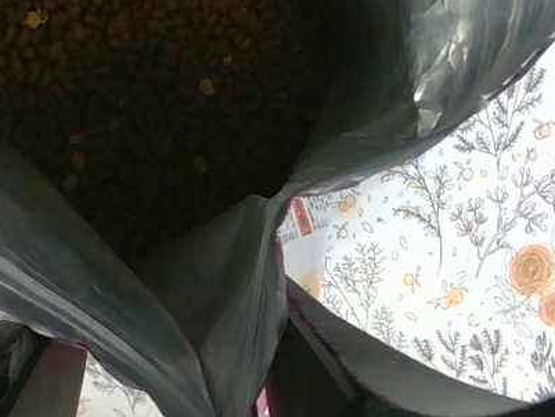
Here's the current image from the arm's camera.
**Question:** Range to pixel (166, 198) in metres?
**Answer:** ~0.279 m

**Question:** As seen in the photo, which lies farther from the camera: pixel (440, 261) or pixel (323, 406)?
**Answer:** pixel (440, 261)

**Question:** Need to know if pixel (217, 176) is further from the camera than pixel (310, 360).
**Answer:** yes

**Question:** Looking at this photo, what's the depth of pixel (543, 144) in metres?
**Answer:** ~0.493 m

